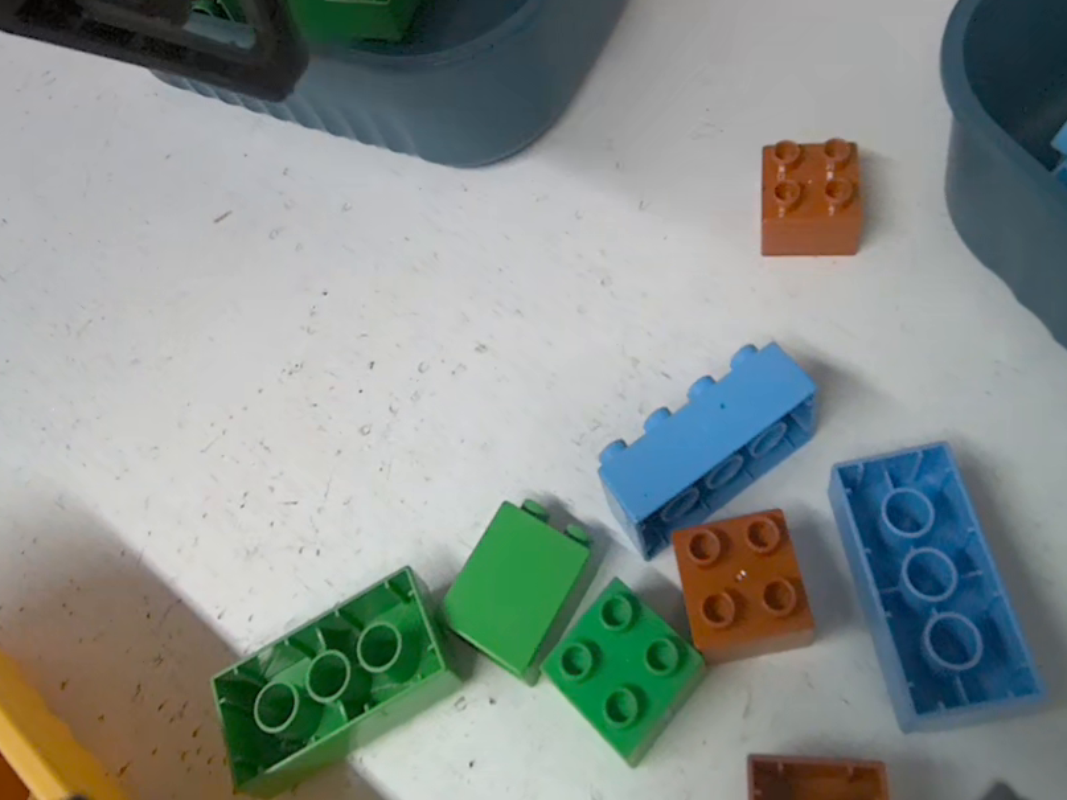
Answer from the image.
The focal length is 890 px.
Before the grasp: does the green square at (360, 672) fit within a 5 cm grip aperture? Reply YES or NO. YES
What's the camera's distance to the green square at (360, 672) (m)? 0.255
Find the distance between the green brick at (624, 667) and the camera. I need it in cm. 23.7
